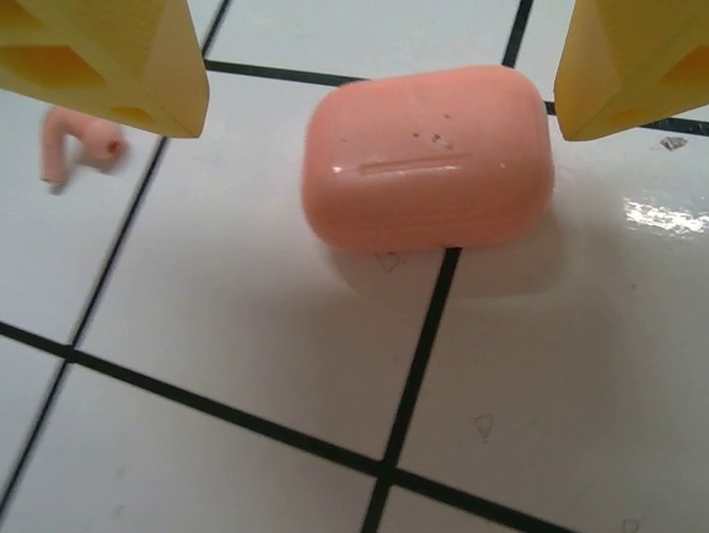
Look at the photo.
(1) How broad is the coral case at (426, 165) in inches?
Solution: 2.3
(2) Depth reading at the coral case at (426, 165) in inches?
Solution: 4.3
